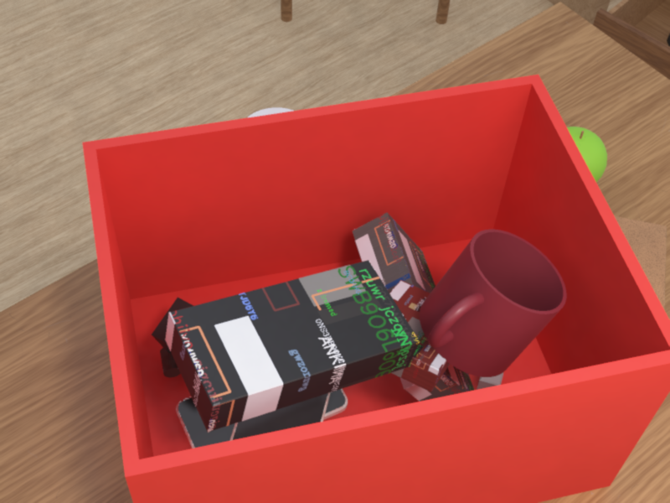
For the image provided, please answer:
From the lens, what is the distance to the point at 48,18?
2363 mm

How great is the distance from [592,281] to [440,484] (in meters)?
0.209

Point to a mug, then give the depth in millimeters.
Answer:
[485, 309], 749 millimeters

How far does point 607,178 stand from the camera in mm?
1097

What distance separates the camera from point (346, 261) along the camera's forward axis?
101.0cm

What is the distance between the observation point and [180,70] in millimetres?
2271

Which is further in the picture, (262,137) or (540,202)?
(540,202)

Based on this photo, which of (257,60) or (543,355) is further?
(257,60)

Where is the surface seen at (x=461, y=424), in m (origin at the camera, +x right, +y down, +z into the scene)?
(0.089, 0.122, 0.692)

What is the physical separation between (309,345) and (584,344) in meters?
0.266

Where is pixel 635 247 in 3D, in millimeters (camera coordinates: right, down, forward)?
(291, -4, 952)

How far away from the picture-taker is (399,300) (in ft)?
2.761

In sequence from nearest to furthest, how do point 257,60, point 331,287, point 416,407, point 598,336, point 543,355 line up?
1. point 416,407
2. point 331,287
3. point 598,336
4. point 543,355
5. point 257,60

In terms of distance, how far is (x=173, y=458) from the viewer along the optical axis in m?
0.638

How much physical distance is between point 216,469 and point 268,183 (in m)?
0.310

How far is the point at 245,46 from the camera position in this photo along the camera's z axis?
2.328m

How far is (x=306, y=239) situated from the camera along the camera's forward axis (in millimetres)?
964

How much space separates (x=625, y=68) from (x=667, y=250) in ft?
0.922
